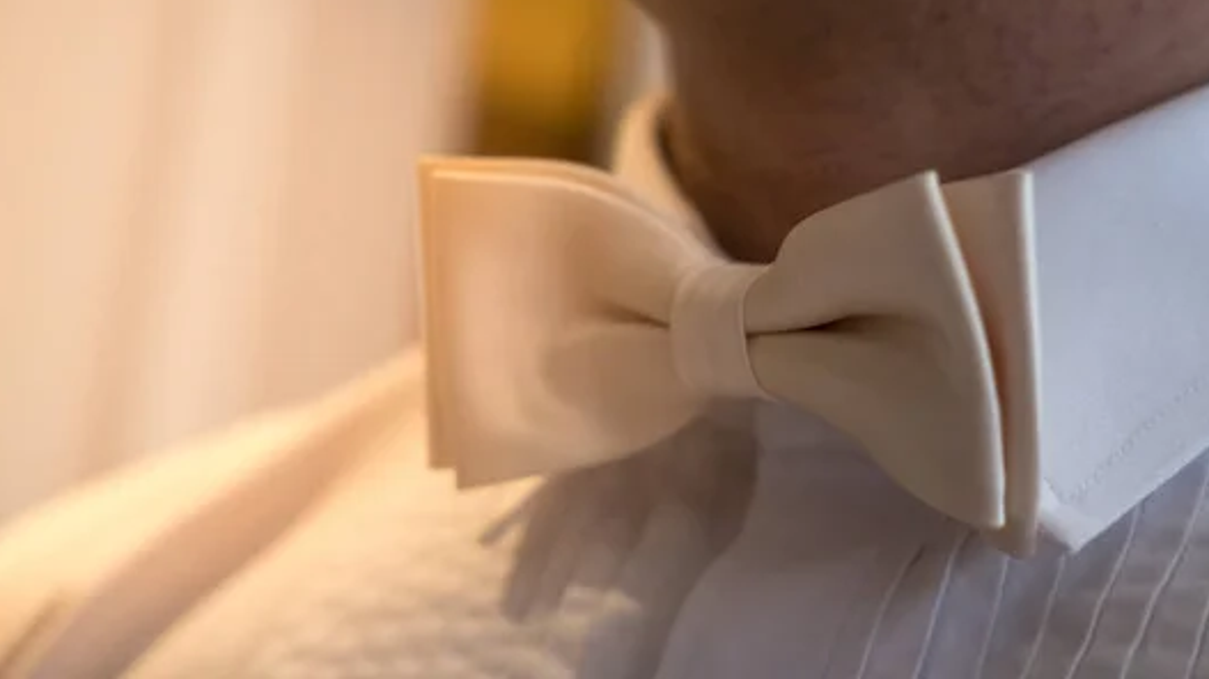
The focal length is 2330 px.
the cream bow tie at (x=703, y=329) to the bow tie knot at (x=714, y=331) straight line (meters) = 0.003
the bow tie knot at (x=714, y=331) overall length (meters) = 0.022
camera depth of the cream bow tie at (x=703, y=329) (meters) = 0.385
